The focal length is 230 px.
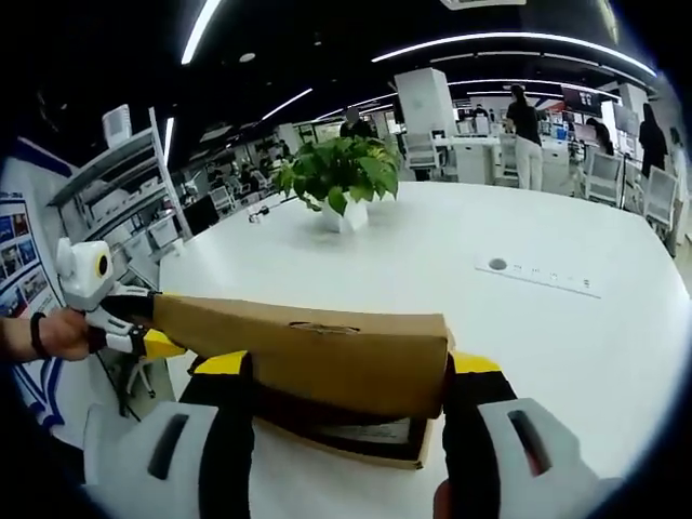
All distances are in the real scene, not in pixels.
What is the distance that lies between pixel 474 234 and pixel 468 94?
5.765 meters

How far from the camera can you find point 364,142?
1.890 ft

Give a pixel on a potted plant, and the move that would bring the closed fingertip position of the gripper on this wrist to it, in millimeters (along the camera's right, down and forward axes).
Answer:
(341,178), offset (-27, -258, 445)

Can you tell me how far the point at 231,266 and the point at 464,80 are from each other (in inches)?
234.29

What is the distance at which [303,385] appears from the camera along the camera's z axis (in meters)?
0.095

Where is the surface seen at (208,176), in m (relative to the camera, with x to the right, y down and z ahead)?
(-3.592, -2.067, 4.858)

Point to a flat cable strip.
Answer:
(535,273)

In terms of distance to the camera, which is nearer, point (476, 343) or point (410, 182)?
point (476, 343)

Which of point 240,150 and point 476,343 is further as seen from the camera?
point 240,150

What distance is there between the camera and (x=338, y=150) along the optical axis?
53.6cm

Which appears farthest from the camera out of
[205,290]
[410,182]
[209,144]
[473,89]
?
[209,144]

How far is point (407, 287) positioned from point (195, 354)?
17.92 inches

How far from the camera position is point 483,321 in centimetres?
29.3

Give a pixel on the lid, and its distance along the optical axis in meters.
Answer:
(314, 351), 0.096 meters

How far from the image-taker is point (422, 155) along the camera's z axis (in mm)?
2884

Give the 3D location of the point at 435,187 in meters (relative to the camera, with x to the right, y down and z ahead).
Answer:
(0.382, -0.301, 0.910)

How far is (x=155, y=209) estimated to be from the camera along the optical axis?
3.165 metres

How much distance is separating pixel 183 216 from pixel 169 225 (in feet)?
0.589

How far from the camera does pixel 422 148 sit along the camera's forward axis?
2.849 m

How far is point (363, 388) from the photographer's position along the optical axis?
0.278 feet
